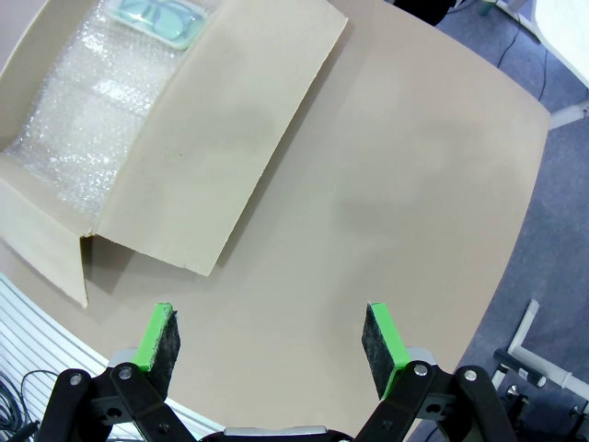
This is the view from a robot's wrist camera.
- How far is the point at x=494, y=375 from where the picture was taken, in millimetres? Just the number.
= 1193
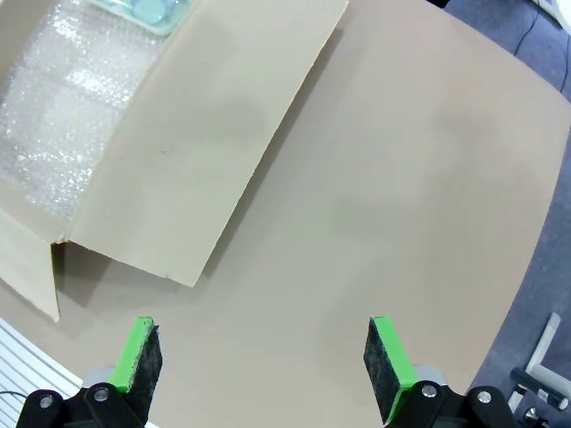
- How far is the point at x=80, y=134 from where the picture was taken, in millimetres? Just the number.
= 369
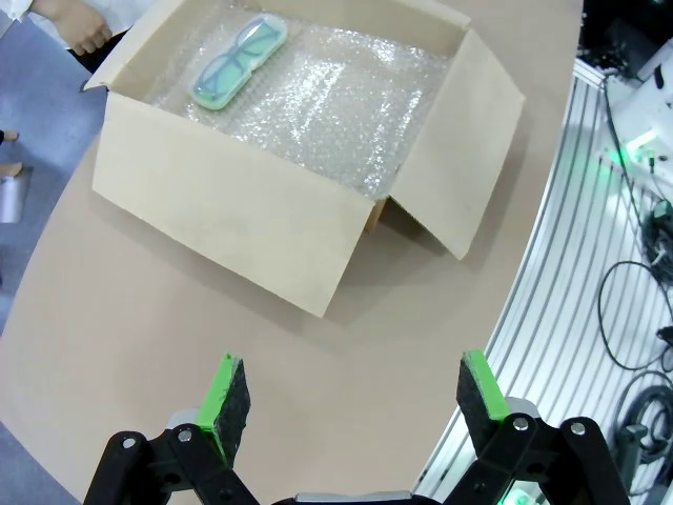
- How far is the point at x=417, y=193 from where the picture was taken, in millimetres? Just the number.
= 337
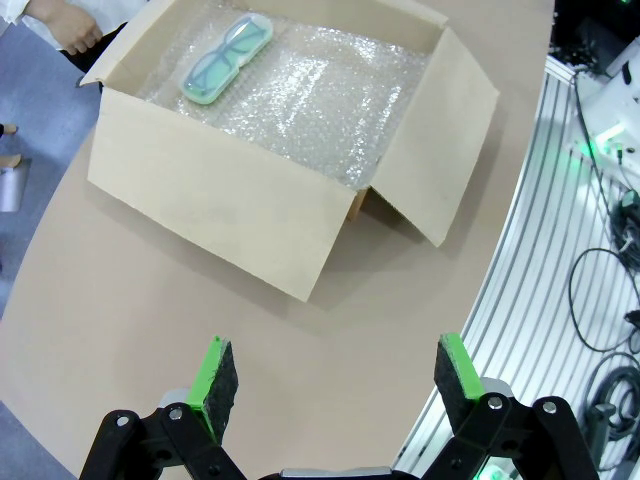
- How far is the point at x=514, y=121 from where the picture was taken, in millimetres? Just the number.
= 451
